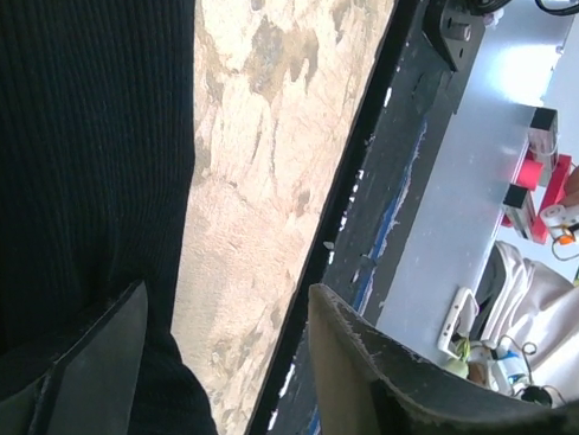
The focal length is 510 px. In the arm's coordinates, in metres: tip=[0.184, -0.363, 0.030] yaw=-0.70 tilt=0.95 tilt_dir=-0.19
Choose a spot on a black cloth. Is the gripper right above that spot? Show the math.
Black cloth: at (0, 30)
Going straight down, the gripper lands at: (184, 272)
Gap right in the picture ≈ -0.048 m
Gap up in the picture ≈ 0.075 m
Picture right, in the arm's axes = (cos(yaw), sin(yaw)) = (cos(-0.70), sin(-0.70)) = (0.765, -0.644)
Picture up, in the arm's axes = (-sin(yaw), cos(yaw)) = (0.644, 0.765)
Move = gap right × picture right + gap up × picture up = -0.048 × (0.765, -0.644) + 0.075 × (0.644, 0.765) = (0.012, 0.088) m
Target = tip + move = (0.184, -0.363) + (0.012, 0.088) = (0.196, -0.275) m
Length of the move = √(0.012² + 0.088²) = 0.089 m
Lined up (within 0.02 m)? 0.089 ≥ 0.02, so no
